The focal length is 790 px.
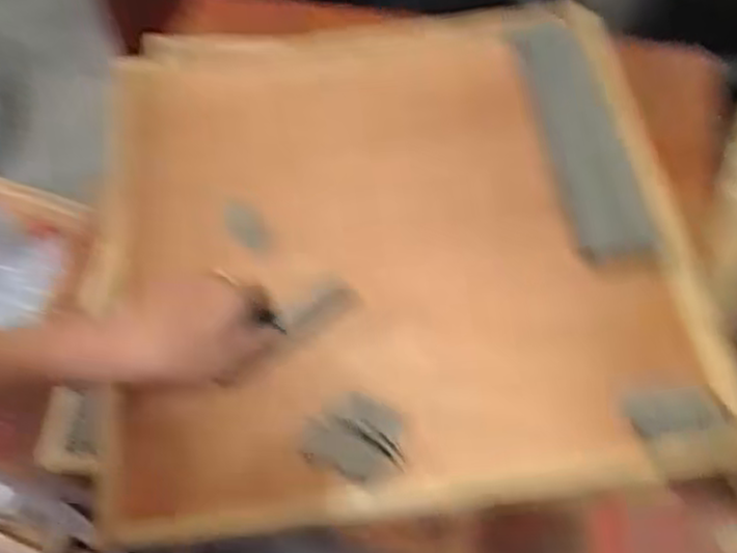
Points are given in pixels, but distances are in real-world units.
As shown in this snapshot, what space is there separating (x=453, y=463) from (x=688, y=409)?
151mm

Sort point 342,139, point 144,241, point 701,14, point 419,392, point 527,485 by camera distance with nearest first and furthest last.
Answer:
point 527,485
point 419,392
point 144,241
point 342,139
point 701,14

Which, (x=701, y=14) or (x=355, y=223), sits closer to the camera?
(x=355, y=223)

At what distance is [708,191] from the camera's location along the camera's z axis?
0.63 metres

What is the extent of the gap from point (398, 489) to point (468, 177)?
26.5 centimetres

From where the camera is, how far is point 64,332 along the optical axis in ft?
1.42

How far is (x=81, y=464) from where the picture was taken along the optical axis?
0.51 m

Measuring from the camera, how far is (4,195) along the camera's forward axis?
3.430 ft

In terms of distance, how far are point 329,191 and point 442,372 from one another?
0.18 metres

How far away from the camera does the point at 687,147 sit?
0.64m

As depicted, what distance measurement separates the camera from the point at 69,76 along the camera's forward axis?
5.251 ft

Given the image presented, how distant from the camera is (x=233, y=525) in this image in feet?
1.48

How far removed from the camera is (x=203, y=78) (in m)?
0.67

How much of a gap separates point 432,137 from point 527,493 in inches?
11.91

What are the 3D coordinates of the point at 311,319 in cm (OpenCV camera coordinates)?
(-3.9, 2.9, 54.1)

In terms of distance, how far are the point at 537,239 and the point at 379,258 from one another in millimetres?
119

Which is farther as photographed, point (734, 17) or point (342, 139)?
point (734, 17)

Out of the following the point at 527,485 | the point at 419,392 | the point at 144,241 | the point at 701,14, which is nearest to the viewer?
the point at 527,485

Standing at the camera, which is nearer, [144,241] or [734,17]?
[144,241]

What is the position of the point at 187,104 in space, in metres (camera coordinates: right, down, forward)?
(-0.151, -0.144, 0.658)

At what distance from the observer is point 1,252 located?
86.0cm

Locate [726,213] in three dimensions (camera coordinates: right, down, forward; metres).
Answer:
(0.281, -0.050, 0.622)

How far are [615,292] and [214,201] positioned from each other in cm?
30.7
